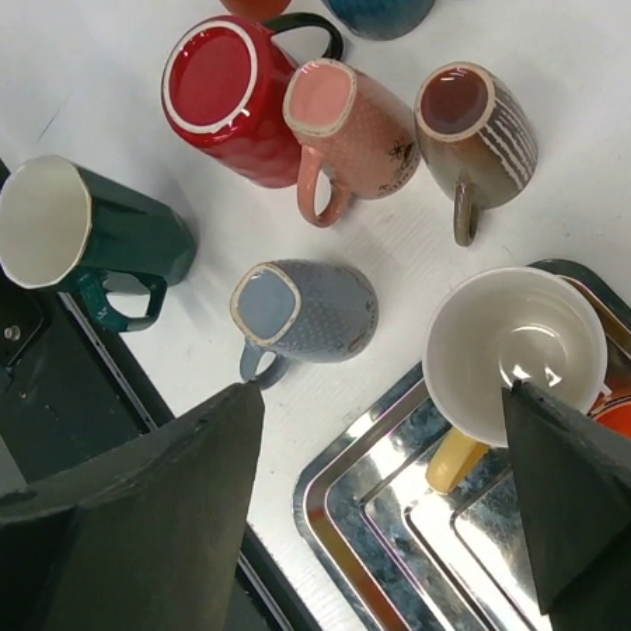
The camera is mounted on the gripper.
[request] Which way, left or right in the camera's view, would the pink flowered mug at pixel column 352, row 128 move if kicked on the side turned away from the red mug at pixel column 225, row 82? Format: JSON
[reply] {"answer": "left"}
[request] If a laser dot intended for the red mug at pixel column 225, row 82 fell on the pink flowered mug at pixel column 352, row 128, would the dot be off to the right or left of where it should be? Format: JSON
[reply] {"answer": "right"}
